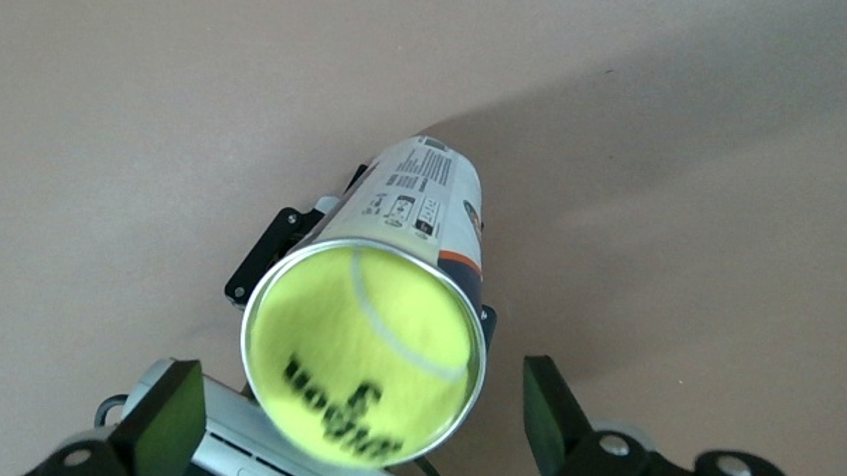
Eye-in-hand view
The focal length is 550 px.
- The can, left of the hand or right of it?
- right
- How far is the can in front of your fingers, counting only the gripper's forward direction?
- approx. 0.029 m
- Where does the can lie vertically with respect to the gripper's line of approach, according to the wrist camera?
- 0.043 m up
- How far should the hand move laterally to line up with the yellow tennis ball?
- 0.001 m left
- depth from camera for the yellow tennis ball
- approx. 0.153 m
